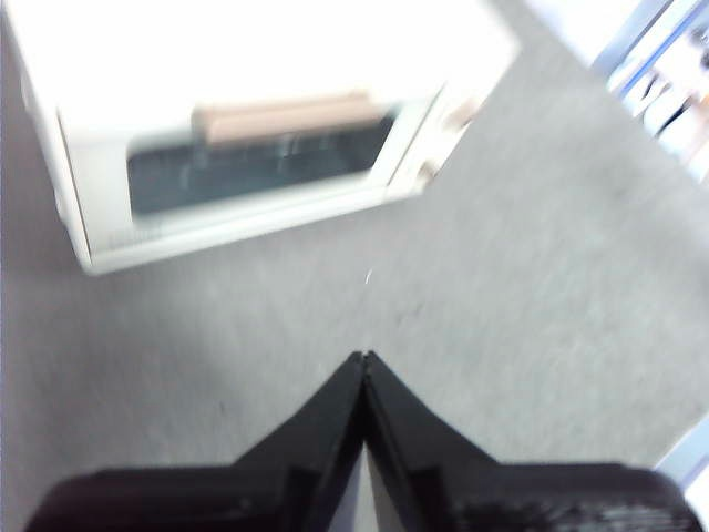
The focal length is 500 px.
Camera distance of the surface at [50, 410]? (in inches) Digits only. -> 15
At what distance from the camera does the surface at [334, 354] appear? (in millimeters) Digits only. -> 467
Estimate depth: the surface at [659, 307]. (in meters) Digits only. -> 0.64
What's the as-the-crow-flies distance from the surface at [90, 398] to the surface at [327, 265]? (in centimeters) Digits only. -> 24
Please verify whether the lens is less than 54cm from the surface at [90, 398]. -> Yes
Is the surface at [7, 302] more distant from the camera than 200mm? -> Yes
